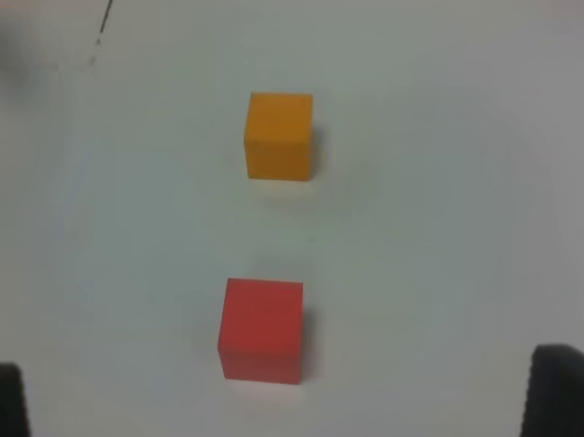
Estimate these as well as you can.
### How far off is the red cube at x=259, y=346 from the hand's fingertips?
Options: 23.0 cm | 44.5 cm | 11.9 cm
23.0 cm

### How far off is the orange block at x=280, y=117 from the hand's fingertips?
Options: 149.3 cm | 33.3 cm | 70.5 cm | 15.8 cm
33.3 cm

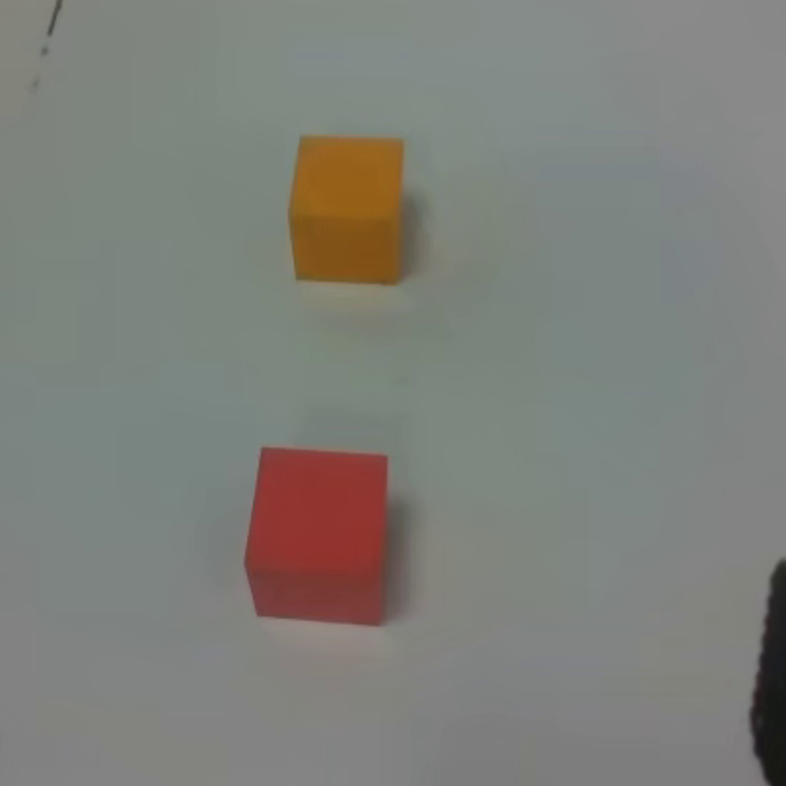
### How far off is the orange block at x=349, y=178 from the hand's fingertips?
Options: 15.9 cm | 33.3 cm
33.3 cm

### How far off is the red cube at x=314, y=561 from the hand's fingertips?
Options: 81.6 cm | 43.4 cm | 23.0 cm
23.0 cm

